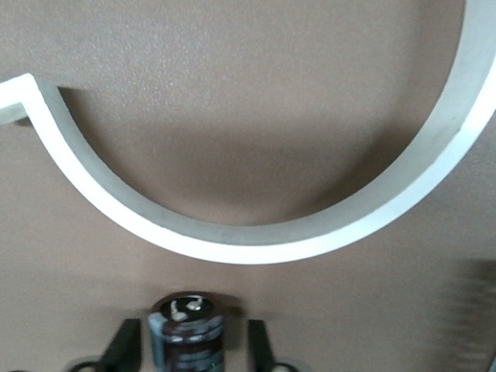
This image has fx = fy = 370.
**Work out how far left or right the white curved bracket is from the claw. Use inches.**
For the white curved bracket: 3.8 inches right.

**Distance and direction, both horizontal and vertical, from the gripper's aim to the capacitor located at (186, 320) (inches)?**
Jog 0.0 inches left and 0.9 inches up.

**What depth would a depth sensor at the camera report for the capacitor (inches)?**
Somewhere near 5.5 inches.

